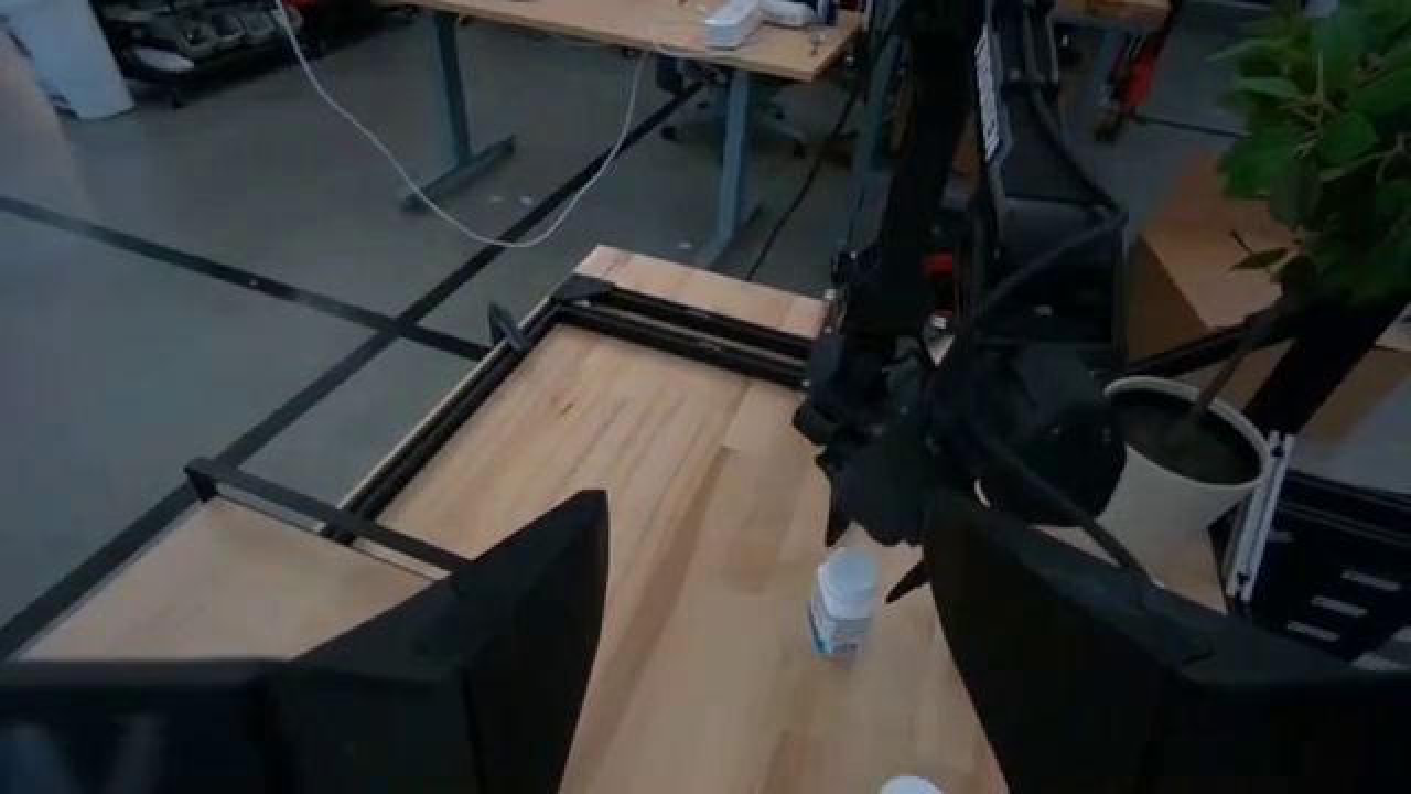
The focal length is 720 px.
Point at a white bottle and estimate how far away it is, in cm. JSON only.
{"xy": [845, 583], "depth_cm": 51.9}
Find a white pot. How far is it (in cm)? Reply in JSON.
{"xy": [1162, 508], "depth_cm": 57.1}
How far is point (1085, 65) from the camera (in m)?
2.236
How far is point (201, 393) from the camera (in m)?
1.908
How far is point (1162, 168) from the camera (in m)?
3.556
